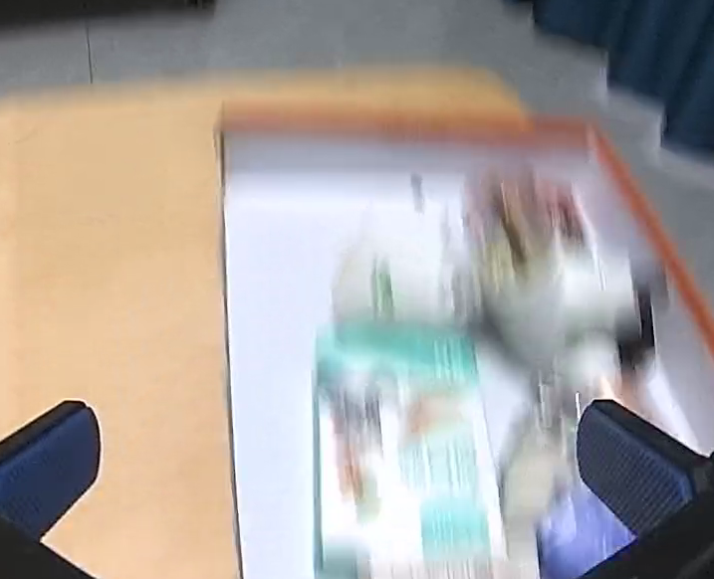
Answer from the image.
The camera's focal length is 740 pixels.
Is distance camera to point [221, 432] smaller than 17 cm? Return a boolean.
false
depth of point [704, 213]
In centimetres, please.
116.0 cm
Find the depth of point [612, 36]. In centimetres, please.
145.0 cm
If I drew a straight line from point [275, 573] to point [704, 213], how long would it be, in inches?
43.4 in
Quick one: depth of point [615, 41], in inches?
57.1 in
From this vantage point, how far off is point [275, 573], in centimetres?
28.2 cm
